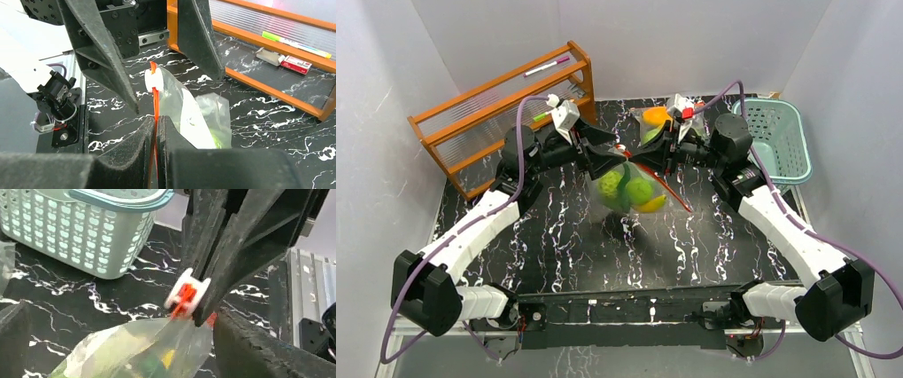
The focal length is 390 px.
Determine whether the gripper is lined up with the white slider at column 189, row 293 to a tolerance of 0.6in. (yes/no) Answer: No
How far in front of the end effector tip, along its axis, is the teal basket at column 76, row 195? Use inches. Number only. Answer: 12.5
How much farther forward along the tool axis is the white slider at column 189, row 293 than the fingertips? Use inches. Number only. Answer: 0.4
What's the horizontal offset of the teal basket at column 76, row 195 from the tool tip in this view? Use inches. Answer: 2.5 to the left
